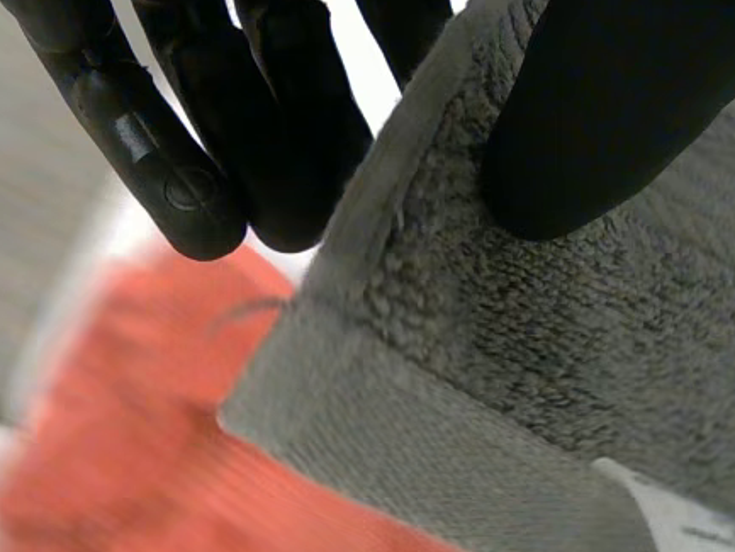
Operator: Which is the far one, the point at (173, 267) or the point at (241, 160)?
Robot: The point at (173, 267).
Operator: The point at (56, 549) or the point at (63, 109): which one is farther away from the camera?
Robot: The point at (63, 109).
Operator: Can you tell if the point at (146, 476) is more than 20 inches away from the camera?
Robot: No.
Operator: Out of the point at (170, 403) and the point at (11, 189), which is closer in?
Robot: The point at (170, 403).
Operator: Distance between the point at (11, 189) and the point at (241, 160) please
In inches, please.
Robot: About 21.7 inches.
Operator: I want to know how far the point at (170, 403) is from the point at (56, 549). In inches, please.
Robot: About 4.0 inches.
